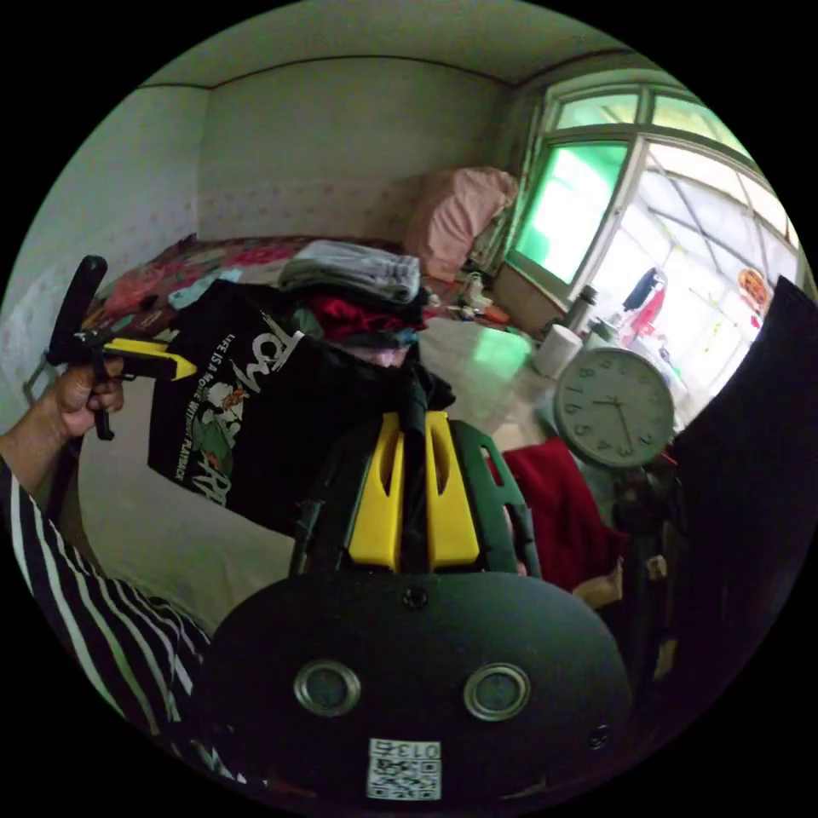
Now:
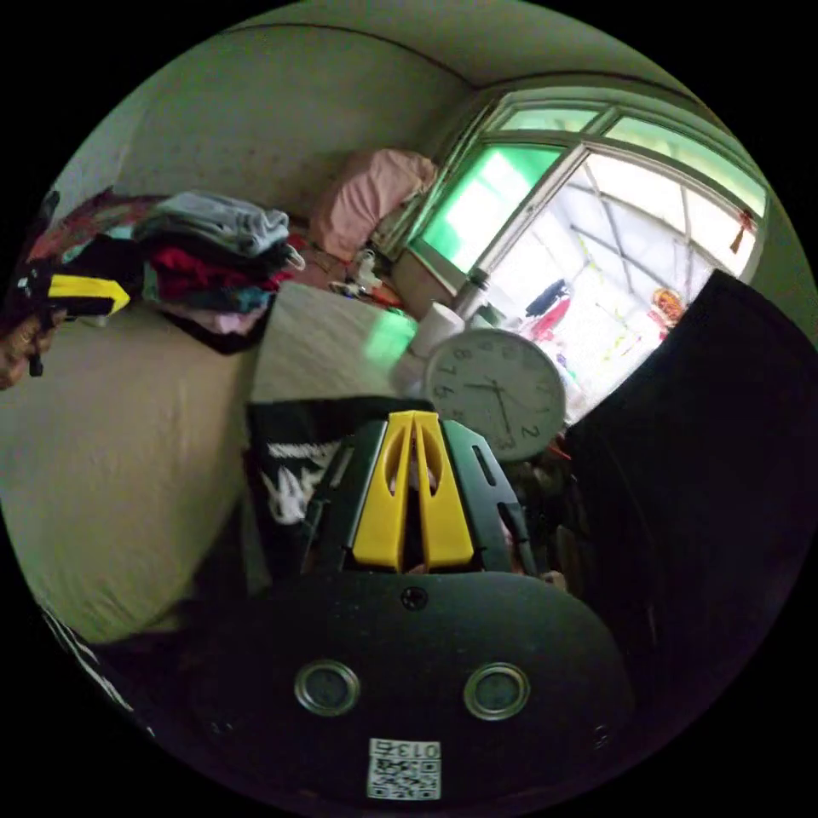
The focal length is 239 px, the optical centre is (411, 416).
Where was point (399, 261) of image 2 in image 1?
[499, 275]
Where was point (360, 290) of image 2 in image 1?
[475, 313]
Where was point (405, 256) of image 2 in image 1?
[504, 271]
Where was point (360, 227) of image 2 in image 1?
[457, 248]
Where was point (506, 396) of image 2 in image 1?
[625, 409]
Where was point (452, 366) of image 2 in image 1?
[578, 385]
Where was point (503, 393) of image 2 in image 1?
[622, 407]
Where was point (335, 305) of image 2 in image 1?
[468, 334]
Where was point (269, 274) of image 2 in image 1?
[420, 316]
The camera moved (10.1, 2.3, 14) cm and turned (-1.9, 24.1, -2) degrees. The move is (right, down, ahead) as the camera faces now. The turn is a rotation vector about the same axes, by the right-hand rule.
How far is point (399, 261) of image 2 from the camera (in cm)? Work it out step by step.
Same point in image 1: (499, 275)
Lens distortion: too large to triangulate
Depth by eye: about 148.2 cm
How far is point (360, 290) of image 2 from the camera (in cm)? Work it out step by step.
Same point in image 1: (475, 313)
Lens distortion: too large to triangulate
Depth by eye: about 106.3 cm
